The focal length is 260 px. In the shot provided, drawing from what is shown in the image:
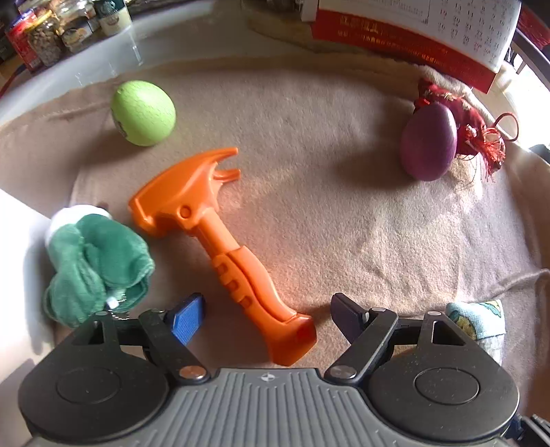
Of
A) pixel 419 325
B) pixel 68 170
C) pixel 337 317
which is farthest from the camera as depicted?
pixel 68 170

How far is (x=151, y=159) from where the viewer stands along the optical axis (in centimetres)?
17.4

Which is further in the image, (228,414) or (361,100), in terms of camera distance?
(361,100)

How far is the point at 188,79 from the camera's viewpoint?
0.178 meters

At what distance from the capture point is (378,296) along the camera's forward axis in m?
0.154

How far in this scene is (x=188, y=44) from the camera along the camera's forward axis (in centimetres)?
17.5

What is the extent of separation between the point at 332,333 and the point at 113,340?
12.7cm

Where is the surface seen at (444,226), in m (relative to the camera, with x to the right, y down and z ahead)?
(0.134, -0.014, 0.163)

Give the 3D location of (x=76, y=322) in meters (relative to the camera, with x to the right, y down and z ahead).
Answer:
(-0.115, 0.046, 0.111)

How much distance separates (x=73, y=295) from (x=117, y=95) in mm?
130

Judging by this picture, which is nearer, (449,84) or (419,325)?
(419,325)

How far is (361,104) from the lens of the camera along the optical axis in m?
0.174

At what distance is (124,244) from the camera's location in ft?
0.411

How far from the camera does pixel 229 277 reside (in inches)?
5.35

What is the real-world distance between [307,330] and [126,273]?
4.15 inches

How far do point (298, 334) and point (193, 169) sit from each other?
11.3 cm

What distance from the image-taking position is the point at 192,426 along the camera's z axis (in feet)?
0.140

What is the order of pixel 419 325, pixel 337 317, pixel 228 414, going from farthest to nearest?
1. pixel 337 317
2. pixel 419 325
3. pixel 228 414

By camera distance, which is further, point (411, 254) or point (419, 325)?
point (411, 254)

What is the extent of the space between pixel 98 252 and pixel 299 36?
0.253 meters

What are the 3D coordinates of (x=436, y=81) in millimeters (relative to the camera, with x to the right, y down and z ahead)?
(160, -158, 168)

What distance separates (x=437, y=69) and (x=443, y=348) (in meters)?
0.268

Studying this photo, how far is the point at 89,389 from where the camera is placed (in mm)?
45
